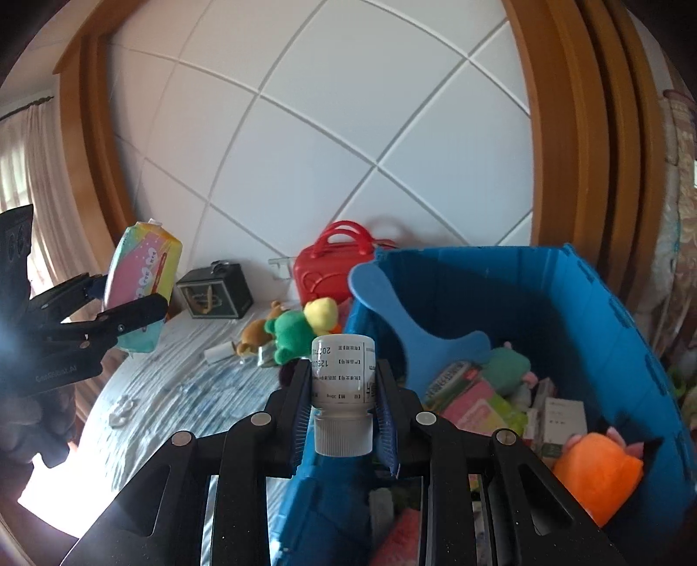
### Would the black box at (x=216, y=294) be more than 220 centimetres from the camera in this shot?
No.

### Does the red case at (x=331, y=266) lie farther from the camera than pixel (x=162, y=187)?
No.

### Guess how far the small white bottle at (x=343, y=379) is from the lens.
10.3 centimetres.

